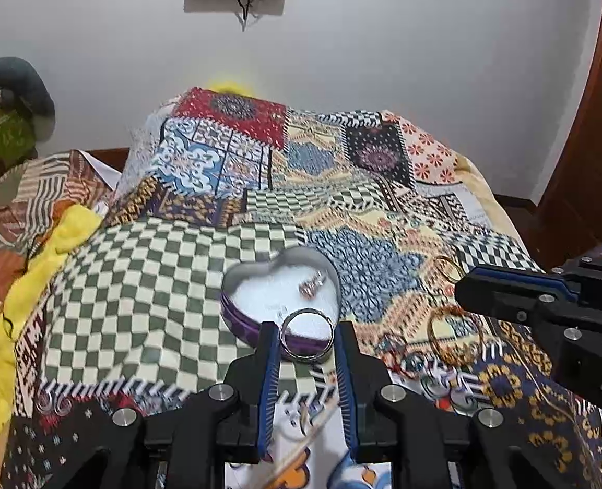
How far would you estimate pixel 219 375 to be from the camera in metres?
0.22

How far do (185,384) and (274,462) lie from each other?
0.08m

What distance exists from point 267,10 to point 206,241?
4.034 ft

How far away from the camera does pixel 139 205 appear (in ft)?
1.18

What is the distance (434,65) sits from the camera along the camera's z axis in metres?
1.29

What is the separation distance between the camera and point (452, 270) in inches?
12.03

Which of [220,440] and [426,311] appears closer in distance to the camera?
[220,440]

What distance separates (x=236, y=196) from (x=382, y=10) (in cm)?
123.2

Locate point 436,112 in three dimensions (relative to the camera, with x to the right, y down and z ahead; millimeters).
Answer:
(696, -687, 1456)

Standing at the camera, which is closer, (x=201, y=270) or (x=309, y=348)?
(x=309, y=348)

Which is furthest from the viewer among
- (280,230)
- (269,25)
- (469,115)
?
(469,115)

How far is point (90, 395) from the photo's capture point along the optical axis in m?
0.18

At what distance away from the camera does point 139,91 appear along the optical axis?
1194 mm

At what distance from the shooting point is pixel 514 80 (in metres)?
1.33

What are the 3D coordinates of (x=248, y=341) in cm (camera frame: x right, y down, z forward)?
(-4.1, 7.5, 23.9)

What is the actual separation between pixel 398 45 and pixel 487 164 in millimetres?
952

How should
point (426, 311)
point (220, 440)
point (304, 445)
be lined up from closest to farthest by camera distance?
1. point (220, 440)
2. point (304, 445)
3. point (426, 311)

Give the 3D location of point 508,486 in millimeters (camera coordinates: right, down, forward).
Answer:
(41, 48, 40)

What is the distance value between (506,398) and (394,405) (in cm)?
19.0

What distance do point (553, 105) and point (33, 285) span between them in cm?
242.1

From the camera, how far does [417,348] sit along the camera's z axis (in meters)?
0.22

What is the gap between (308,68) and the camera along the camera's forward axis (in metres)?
1.26

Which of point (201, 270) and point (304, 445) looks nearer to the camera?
point (304, 445)
